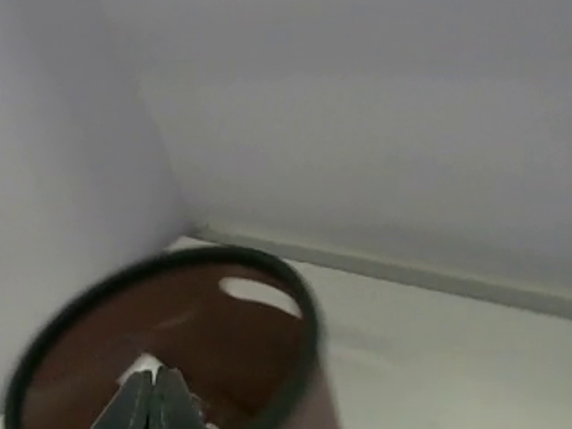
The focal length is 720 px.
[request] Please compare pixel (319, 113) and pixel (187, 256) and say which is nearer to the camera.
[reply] pixel (187, 256)
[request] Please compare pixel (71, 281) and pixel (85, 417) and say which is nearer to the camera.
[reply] pixel (85, 417)
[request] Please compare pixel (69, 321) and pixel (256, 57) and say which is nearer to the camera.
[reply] pixel (69, 321)
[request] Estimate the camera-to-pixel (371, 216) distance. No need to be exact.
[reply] 0.78 metres
